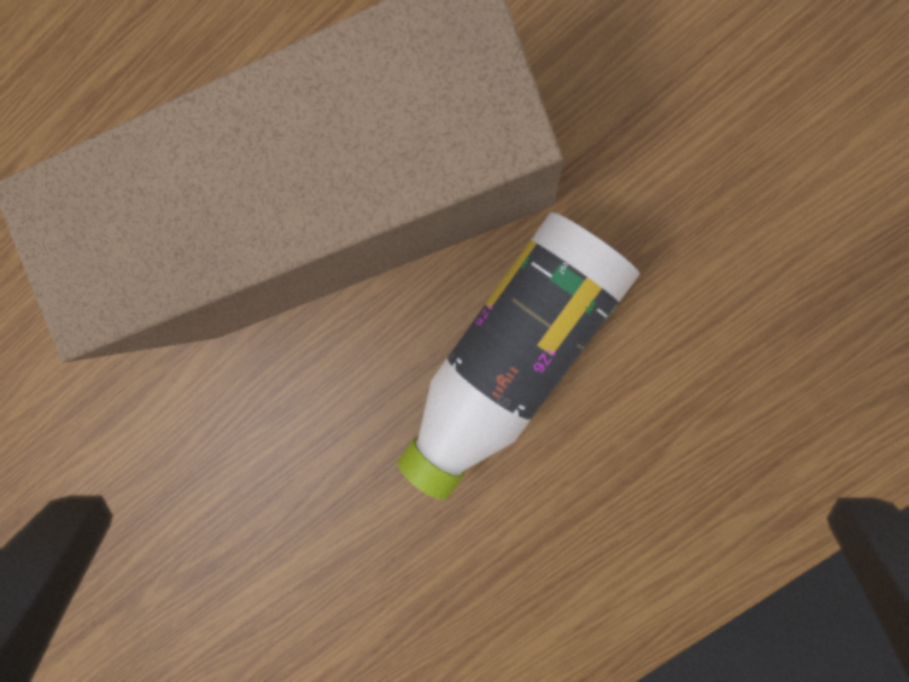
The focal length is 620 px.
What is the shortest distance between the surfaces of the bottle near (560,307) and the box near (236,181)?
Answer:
0.5 cm
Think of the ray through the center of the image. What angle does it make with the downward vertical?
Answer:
9 deg
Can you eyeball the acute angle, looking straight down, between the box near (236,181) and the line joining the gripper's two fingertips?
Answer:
21 deg
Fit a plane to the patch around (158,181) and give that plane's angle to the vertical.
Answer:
90 deg
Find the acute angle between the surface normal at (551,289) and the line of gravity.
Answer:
9 deg
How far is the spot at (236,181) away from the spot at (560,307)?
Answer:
13.3 cm
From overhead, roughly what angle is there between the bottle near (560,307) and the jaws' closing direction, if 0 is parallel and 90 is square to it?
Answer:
55 deg
